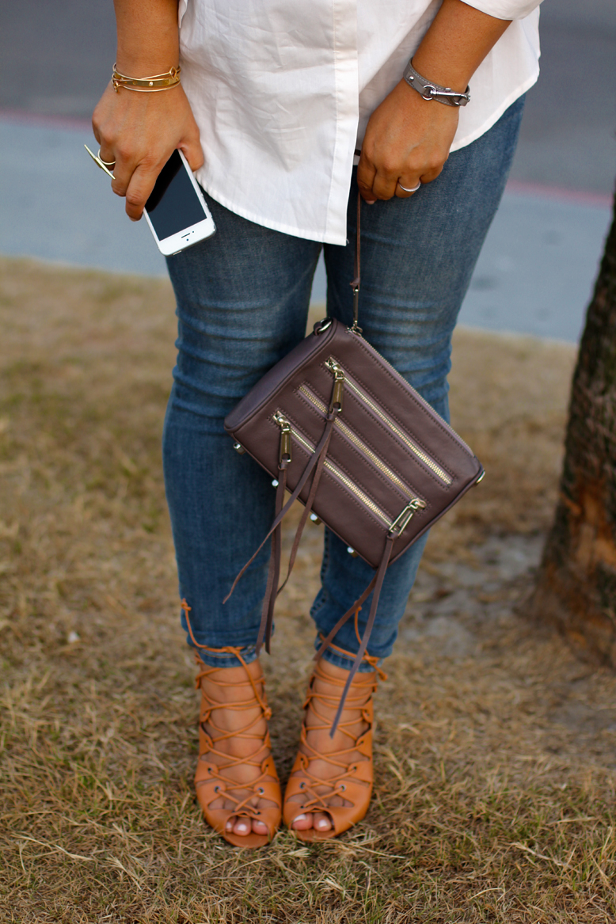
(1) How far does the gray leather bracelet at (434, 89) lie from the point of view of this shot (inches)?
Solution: 43.2 inches.
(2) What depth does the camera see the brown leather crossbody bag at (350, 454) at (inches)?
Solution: 48.9 inches.
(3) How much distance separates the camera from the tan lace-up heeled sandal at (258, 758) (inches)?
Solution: 53.1 inches.
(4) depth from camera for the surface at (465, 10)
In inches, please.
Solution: 42.1 inches.
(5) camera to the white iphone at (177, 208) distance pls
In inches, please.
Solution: 45.6 inches.
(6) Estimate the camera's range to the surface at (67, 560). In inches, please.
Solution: 69.7 inches.
